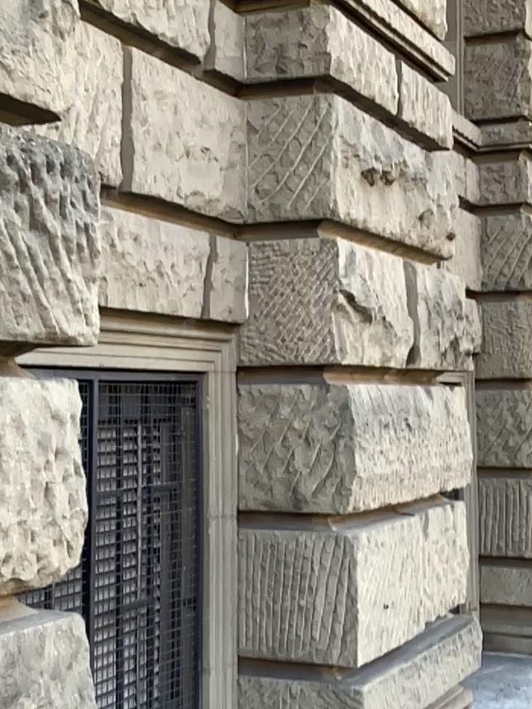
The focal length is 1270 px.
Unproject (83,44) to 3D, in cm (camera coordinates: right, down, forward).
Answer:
(-51, -88, 357)

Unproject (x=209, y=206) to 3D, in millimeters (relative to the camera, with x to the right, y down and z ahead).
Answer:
(-188, -497, 4248)

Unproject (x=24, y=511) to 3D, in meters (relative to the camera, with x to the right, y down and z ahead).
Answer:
(-0.49, 0.32, 2.58)

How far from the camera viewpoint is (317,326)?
4560mm

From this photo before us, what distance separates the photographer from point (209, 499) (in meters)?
4.39

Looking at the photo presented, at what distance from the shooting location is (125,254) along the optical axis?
3.80m

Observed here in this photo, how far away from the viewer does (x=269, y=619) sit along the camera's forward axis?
442 cm

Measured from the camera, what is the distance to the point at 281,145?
4463mm

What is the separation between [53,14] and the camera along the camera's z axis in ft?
9.33

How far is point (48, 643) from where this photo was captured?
259cm

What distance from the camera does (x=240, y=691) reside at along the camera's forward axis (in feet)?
14.5

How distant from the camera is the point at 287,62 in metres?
4.51
